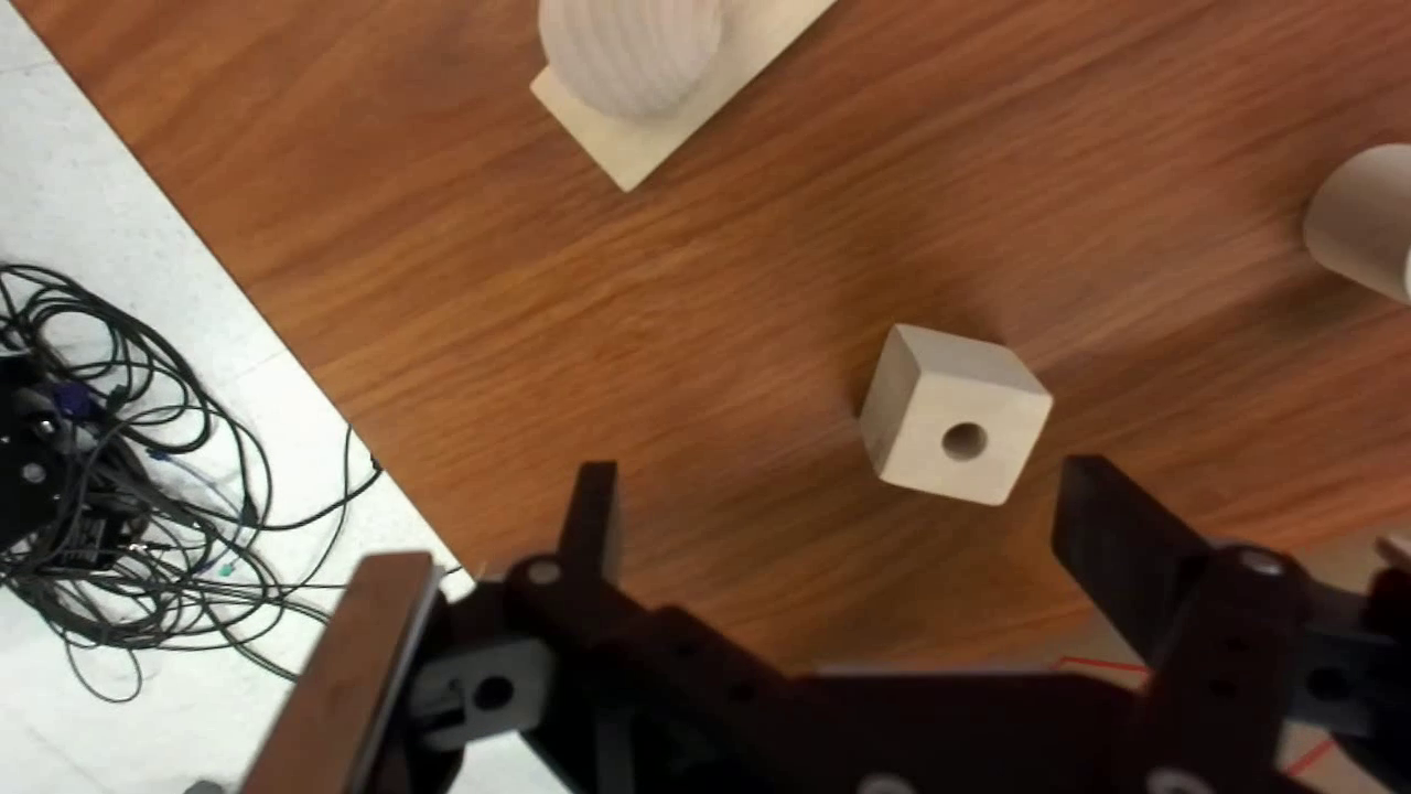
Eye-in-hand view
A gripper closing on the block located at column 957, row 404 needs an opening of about 0.041 m.
